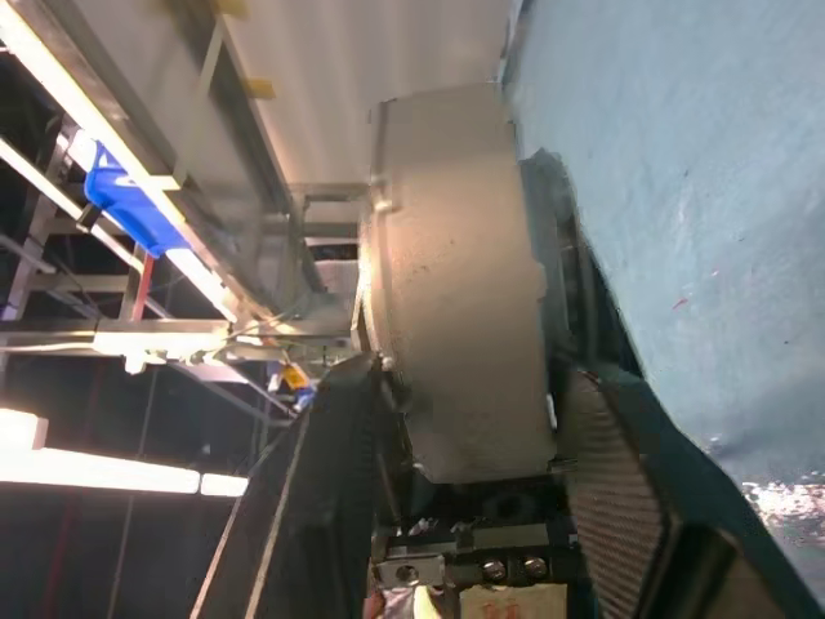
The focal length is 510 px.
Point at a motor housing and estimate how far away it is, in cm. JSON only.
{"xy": [450, 321], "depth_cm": 8.7}
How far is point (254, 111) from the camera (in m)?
0.85
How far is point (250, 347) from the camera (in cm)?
106.7
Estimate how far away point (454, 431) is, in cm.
9.4
